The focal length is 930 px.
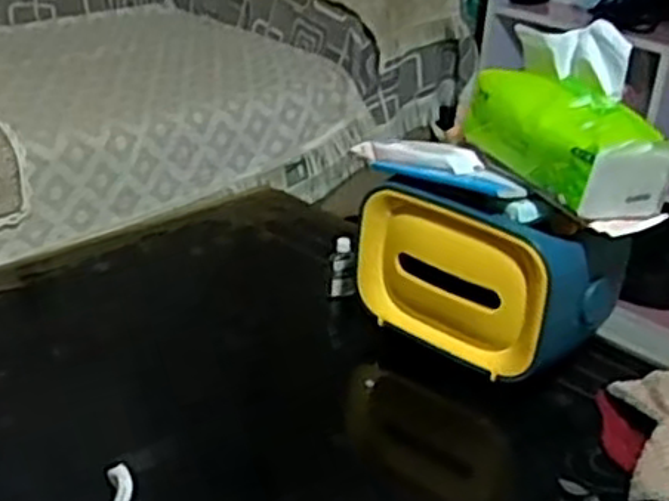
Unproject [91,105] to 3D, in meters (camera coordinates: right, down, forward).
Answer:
(-0.400, -0.239, 1.541)

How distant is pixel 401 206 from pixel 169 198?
89.3 centimetres

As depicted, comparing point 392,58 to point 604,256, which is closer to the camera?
point 604,256

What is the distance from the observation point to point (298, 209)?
40.97 inches

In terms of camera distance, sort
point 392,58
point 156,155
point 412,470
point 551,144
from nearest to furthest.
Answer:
point 551,144 < point 412,470 < point 156,155 < point 392,58

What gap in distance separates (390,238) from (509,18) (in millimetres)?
1544

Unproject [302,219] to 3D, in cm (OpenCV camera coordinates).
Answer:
(-3.5, -3.4, 103.1)

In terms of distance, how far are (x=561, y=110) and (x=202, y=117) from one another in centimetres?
101.9

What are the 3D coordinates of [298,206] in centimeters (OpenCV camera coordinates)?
(-4.0, -5.0, 104.4)

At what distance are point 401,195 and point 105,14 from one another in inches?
64.70

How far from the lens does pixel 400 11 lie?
2.01 m

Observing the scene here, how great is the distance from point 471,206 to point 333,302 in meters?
0.20

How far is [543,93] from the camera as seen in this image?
698mm

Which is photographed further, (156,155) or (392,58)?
(392,58)

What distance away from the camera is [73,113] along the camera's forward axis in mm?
1496

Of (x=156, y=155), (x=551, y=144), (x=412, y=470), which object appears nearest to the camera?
(x=551, y=144)

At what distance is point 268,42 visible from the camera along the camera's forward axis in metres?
2.08

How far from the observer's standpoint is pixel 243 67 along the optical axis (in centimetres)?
186.0

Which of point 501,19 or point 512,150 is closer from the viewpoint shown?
point 512,150

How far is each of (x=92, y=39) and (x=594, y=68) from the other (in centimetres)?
149.5

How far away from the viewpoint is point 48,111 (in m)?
1.49

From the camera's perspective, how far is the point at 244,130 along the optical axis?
1.70 m

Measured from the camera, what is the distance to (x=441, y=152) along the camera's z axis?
756 millimetres
